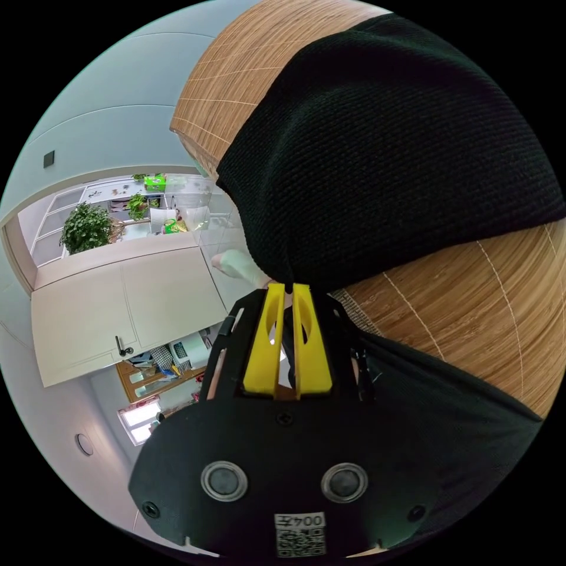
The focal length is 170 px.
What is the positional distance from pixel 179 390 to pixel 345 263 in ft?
16.019

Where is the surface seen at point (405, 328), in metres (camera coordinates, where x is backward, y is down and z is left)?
(-0.116, 0.033, -0.100)

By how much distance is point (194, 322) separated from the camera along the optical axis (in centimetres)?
147.0

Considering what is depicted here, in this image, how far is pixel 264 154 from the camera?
0.446 feet

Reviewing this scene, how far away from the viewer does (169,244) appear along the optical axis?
1701 mm

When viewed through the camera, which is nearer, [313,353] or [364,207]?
[313,353]

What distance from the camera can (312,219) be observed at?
127 mm

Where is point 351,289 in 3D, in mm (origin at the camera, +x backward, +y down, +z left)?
(-143, 1, -59)

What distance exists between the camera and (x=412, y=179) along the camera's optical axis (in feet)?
0.251

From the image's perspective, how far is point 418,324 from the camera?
10.8 centimetres

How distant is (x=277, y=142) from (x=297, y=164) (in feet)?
0.146

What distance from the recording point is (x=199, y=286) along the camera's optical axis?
166.9cm

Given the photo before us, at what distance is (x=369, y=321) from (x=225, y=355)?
12.3 cm

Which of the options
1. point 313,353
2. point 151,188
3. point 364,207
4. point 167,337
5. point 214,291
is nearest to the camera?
point 313,353

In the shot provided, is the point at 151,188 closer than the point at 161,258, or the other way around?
the point at 161,258

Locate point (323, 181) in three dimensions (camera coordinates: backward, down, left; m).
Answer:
(-0.112, -0.082, -0.029)

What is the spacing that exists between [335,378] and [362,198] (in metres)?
0.116

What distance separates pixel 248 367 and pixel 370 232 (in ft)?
0.372

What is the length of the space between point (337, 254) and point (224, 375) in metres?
0.111

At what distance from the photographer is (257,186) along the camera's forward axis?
0.152 m

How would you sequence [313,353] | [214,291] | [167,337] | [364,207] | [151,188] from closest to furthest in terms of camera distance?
[313,353], [364,207], [167,337], [214,291], [151,188]

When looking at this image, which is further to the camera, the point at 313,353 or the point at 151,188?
the point at 151,188

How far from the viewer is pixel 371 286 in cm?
12.9
